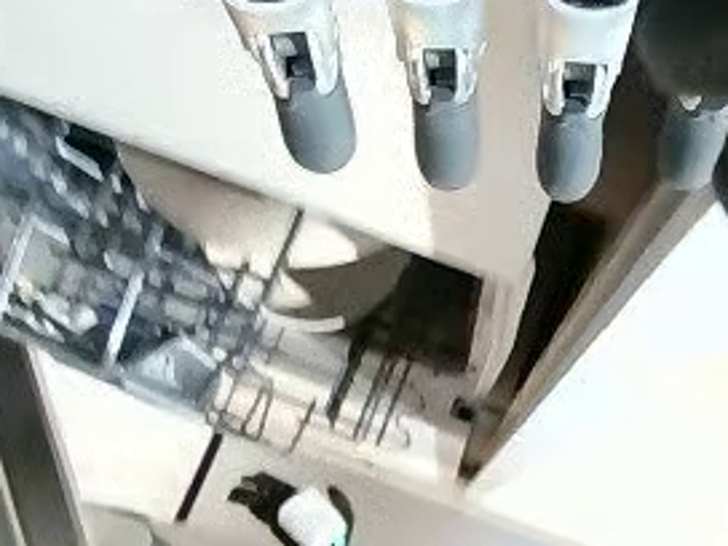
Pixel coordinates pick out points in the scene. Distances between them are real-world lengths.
> how far between pixel (555, 84) and pixel (649, 20)
0.096 m
> Less than 0.1 m between the lens and pixel (579, 145)? (yes/no)
no
> From the camera, how far is pixel (555, 6)?
0.161 m
> Tell me the distance from the viewpoint to pixel (649, 20).
0.087 m
